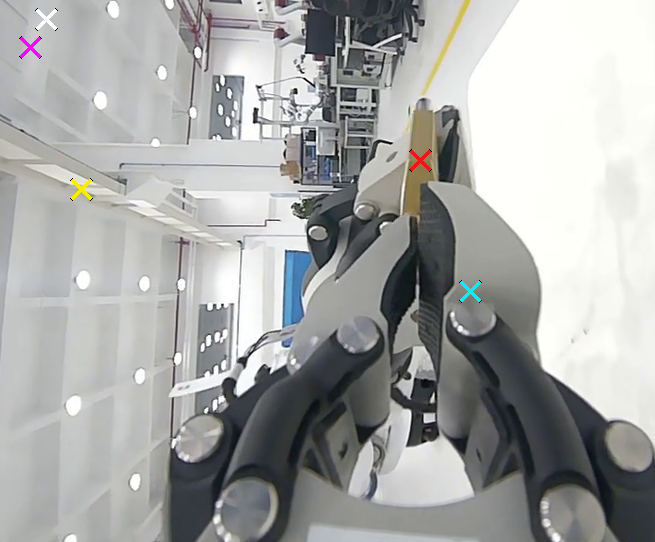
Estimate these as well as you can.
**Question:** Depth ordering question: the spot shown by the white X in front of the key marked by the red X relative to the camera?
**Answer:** Nope

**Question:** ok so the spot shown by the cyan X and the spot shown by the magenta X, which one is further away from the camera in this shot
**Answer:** spot shown by the magenta X

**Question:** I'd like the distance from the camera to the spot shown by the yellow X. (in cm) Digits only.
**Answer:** 458

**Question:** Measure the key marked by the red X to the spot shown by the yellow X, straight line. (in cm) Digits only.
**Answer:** 511

